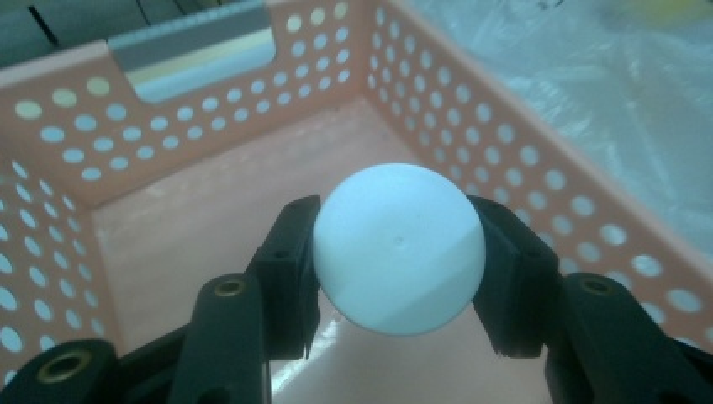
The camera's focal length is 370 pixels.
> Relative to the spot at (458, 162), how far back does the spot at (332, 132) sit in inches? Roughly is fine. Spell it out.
Two inches
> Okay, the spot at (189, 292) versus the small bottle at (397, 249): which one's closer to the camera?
The small bottle at (397, 249)
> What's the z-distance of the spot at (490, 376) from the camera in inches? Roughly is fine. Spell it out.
Seven inches
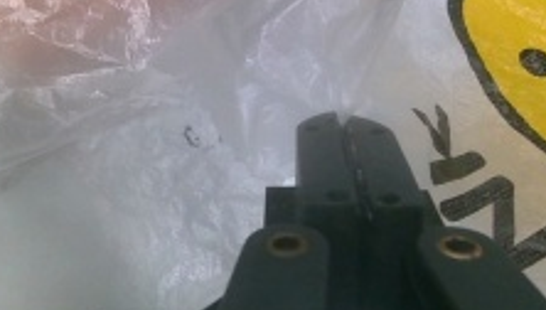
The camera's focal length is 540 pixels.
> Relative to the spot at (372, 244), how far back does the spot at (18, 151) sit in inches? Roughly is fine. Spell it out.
Six inches
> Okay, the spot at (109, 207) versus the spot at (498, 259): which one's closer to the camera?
The spot at (498, 259)
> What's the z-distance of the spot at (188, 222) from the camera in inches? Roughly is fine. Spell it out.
Eight inches
